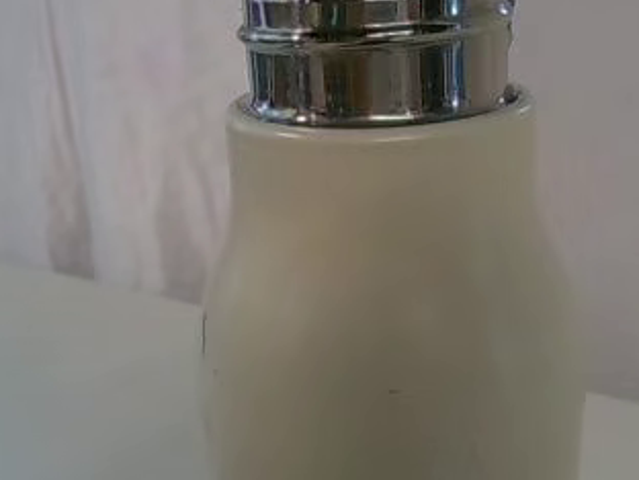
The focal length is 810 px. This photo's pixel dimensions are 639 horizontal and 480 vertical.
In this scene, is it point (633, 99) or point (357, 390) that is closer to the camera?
point (357, 390)

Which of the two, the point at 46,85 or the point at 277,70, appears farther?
the point at 46,85

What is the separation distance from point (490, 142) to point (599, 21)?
37.1 cm

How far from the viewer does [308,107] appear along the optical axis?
0.112 meters

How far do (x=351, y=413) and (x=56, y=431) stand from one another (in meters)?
0.380

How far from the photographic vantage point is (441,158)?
0.107m

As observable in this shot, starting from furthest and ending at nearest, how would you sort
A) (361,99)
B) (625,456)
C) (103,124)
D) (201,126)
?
(103,124) → (201,126) → (625,456) → (361,99)

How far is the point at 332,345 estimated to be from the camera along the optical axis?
0.113 m

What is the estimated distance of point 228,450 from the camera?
0.128 meters

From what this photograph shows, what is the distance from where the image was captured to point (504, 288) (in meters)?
0.113

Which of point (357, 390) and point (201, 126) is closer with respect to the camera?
point (357, 390)

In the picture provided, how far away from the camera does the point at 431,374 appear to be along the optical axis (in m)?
0.112

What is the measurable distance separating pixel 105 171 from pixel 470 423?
0.625m

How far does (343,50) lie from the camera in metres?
0.107

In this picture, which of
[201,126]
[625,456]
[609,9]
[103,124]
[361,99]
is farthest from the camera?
[103,124]

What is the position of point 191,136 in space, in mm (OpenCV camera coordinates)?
(-99, -80, 636)

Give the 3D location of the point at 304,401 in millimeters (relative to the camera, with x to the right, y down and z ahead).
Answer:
(-2, 23, 116)

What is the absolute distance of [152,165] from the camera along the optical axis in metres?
0.668

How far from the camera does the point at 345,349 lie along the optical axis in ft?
0.369

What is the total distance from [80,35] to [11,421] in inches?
13.10

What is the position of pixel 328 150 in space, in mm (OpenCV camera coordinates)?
(1, -12, 108)

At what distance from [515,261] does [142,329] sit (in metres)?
0.488

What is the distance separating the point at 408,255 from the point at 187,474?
1.090ft
